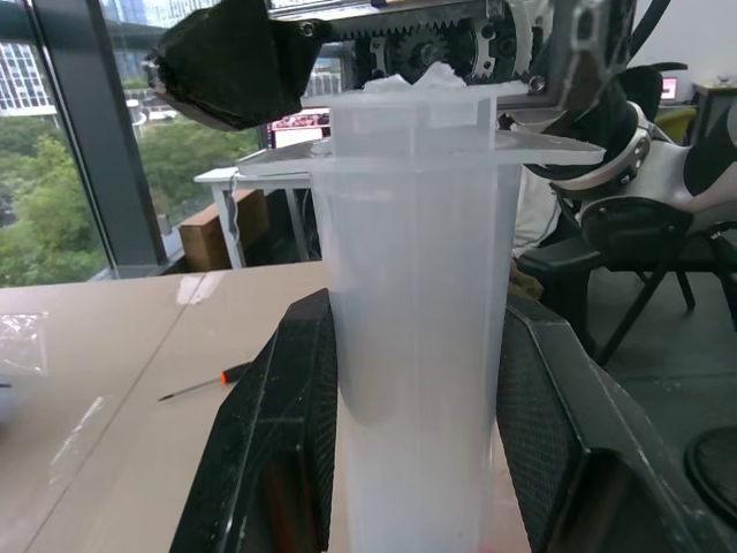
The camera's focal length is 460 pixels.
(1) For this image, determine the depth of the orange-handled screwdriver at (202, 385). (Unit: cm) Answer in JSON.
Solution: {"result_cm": 40.4}
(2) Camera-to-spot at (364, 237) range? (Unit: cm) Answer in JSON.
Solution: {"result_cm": 7.7}
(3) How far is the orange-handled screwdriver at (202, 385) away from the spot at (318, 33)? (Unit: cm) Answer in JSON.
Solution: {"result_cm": 34.9}
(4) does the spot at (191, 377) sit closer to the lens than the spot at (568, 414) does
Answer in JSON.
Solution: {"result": false}
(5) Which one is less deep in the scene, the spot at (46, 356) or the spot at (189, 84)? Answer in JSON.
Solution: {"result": "spot at (189, 84)"}
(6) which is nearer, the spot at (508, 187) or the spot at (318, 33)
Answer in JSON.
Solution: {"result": "spot at (508, 187)"}
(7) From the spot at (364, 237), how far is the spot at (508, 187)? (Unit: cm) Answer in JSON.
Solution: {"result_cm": 2.5}
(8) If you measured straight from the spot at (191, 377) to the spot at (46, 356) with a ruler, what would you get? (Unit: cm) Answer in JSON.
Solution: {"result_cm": 16.7}
